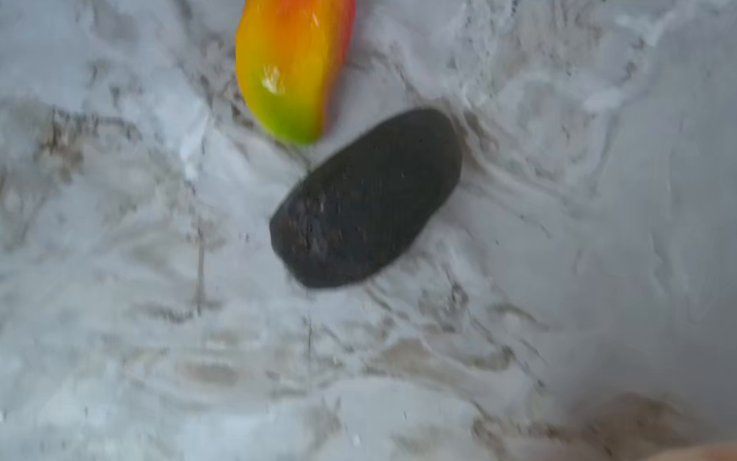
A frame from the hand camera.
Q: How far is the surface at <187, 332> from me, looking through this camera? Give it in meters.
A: Roughly 0.227 m from the viewpoint.
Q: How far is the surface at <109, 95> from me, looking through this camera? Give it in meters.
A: Roughly 0.240 m from the viewpoint.
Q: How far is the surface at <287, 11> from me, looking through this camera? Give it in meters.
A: Roughly 0.205 m from the viewpoint.
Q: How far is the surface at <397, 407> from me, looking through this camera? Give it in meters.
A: Roughly 0.227 m from the viewpoint.
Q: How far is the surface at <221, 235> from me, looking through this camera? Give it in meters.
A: Roughly 0.234 m from the viewpoint.
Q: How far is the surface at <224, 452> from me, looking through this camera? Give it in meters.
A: Roughly 0.221 m from the viewpoint.
